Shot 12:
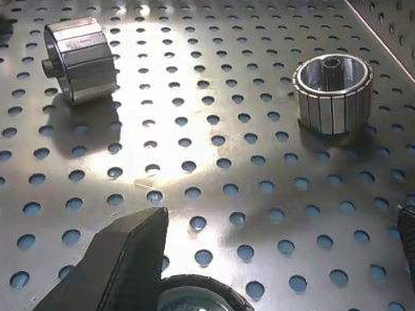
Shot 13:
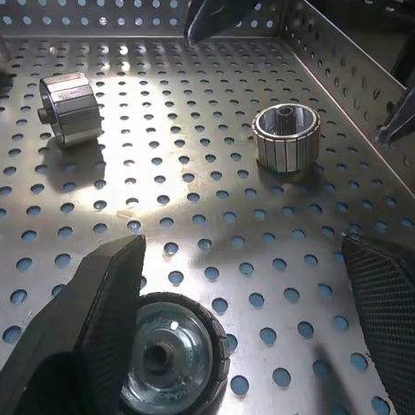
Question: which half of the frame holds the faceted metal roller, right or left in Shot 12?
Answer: right

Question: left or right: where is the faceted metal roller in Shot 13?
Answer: right

